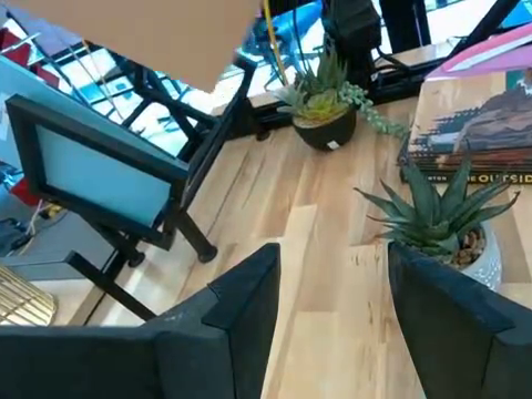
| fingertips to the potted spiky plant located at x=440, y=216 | 0.215 m. |
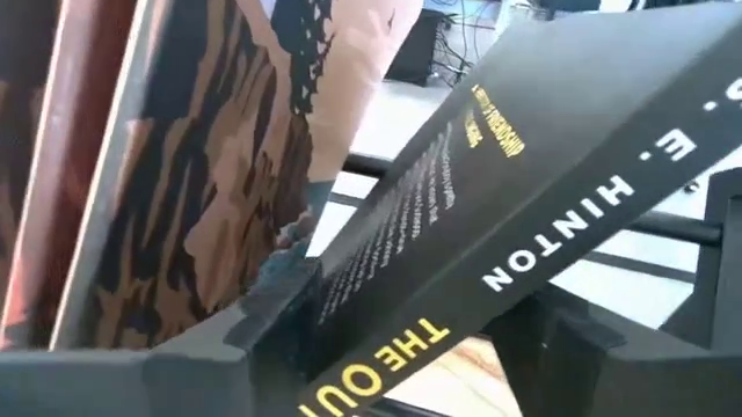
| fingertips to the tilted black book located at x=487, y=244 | 0.044 m. |
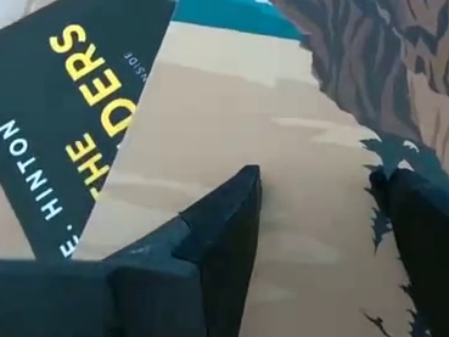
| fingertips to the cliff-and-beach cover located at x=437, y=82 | 0.058 m. |
